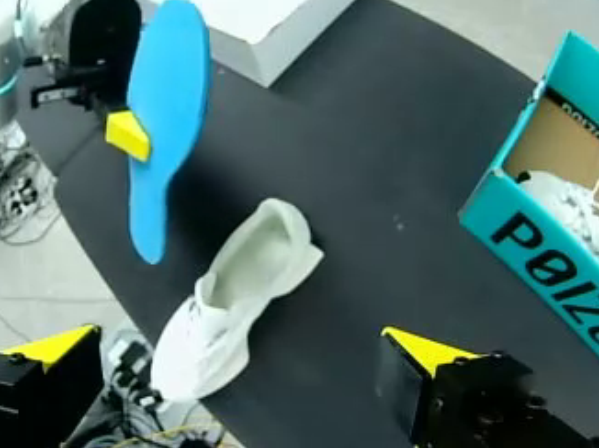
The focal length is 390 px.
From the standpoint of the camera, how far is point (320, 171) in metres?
0.555

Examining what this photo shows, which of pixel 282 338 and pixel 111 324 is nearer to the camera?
pixel 282 338

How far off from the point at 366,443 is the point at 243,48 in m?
0.582

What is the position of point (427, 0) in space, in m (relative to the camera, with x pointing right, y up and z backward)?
(0.660, 1.057, -1.601)

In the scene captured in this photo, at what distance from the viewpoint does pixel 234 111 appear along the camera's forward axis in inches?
23.90

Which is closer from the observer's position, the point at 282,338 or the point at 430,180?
the point at 282,338

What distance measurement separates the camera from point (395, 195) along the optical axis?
528mm

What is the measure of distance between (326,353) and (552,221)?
12.18 inches

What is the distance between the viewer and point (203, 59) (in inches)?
7.70

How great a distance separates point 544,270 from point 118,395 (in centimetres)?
120.8

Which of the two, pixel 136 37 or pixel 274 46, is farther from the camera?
pixel 274 46

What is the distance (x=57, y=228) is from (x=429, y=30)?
159.2cm

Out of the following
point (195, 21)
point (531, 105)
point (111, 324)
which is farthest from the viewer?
point (111, 324)

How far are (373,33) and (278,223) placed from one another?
39.8cm

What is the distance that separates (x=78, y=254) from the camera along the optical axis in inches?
55.86

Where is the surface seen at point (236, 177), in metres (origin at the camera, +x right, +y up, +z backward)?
(-0.094, 0.070, -0.570)

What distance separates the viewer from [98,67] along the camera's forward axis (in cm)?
28.7

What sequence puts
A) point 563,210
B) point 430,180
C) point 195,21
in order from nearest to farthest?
point 195,21, point 563,210, point 430,180

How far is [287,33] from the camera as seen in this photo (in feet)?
1.840

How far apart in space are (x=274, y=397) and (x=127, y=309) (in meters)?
0.252

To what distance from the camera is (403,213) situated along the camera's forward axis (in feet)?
1.702

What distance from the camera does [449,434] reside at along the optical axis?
0.075m

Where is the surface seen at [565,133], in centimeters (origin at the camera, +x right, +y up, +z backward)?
(43.2, 13.2, -50.5)
